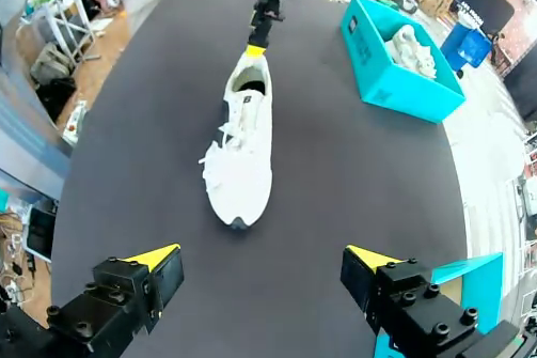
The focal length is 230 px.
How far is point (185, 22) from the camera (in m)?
0.541
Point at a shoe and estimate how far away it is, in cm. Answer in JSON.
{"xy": [238, 172], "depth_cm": 31.8}
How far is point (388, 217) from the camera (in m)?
0.397
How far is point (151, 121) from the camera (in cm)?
40.5
